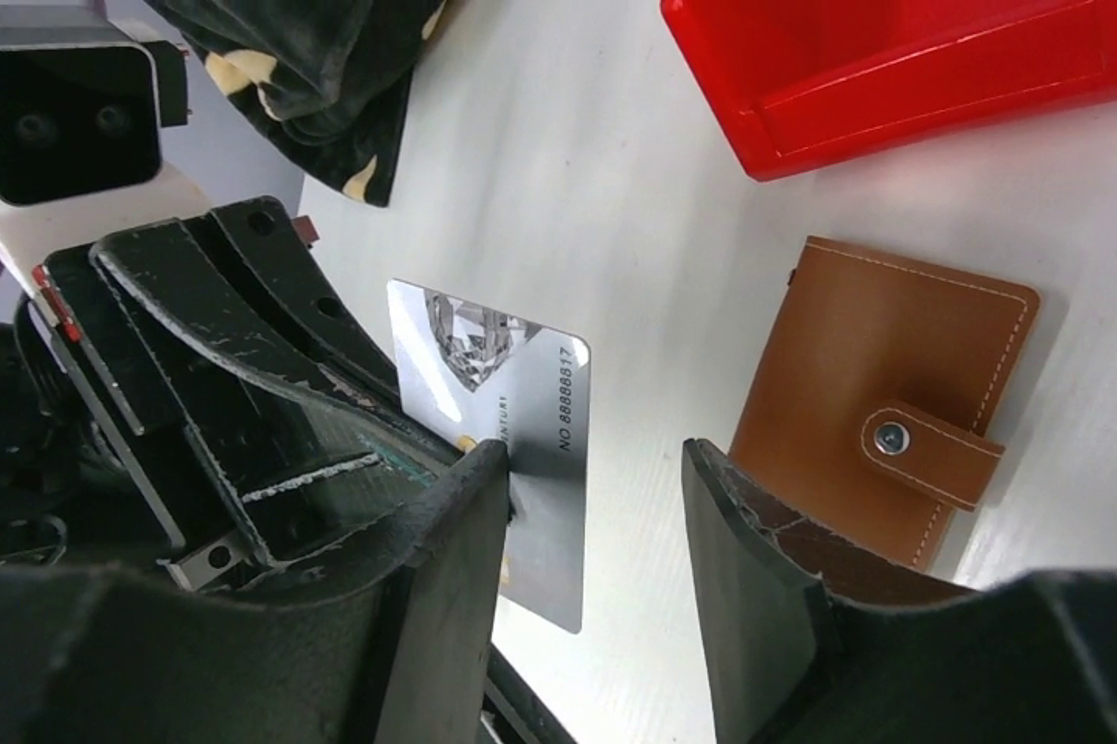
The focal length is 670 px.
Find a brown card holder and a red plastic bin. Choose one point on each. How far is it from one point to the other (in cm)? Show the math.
Brown card holder: at (897, 337), depth ~ 21.0 cm
Red plastic bin: at (838, 78), depth ~ 19.7 cm
Gap across the image ~ 7.9 cm
Depth gap = 21.0 - 19.7 = 1.3 cm
Straight-line distance = sqrt(gap across the image**2 + depth gap**2) = sqrt(7.9**2 + 1.3**2) = 8.0 cm
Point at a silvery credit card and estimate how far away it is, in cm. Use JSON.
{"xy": [491, 368], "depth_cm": 14.3}
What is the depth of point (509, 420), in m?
0.15
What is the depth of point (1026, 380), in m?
0.19
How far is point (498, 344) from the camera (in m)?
0.14
